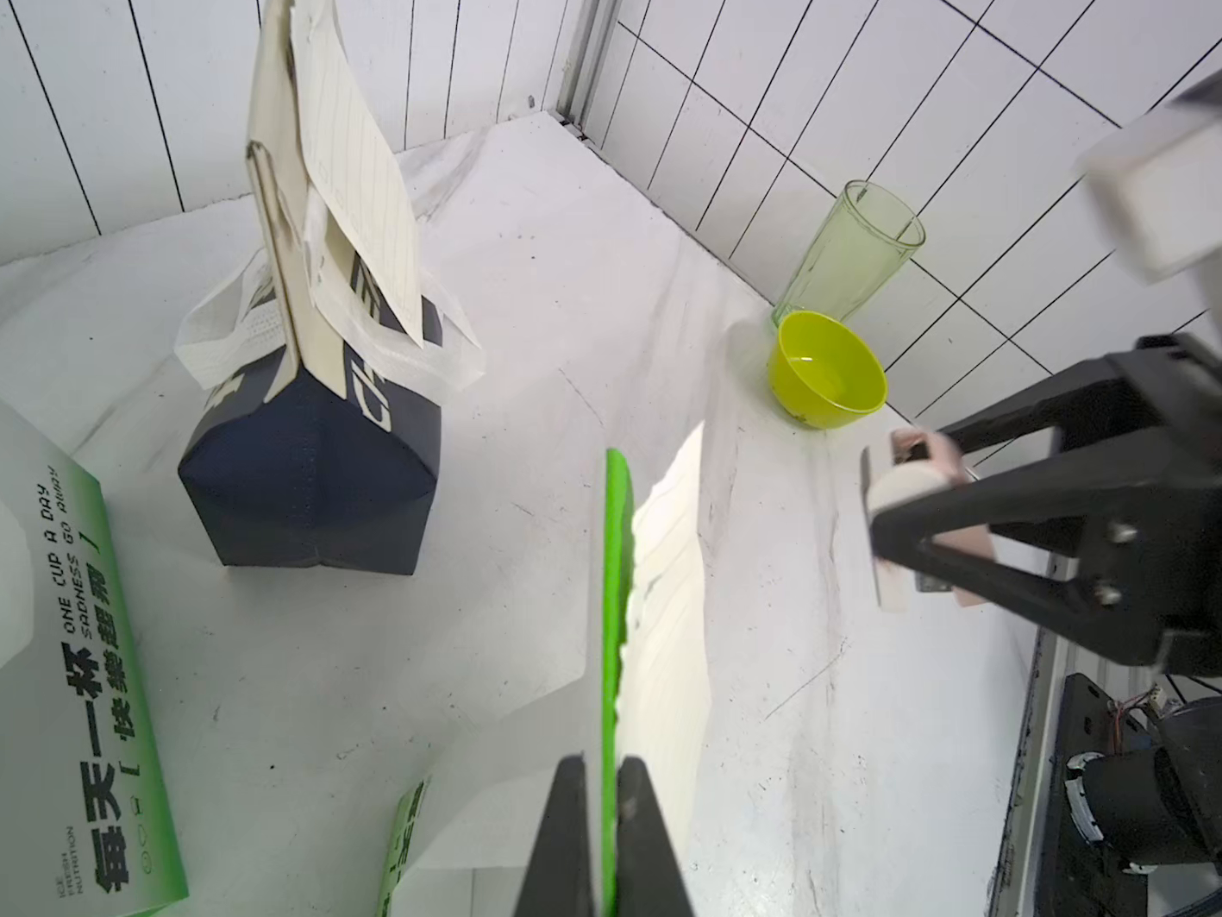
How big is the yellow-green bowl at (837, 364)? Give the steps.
True size ≈ 10.9 cm
Edge pixels: (777, 328), (864, 415)
Apparent size = √((864 − 777)² + (415 − 328)²) = 123 px
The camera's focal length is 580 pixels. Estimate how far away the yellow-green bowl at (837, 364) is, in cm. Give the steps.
Distance = focal length × true size / apparent size = 580 × 10.9 / 123 = 51.4 cm
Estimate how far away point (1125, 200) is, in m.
0.14
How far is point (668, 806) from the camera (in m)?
0.10
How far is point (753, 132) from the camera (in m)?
0.63
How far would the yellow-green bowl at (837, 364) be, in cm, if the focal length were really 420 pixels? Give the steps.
Distance = focal length × true size / apparent size = 420 × 10.9 / 123 = 37.2 cm
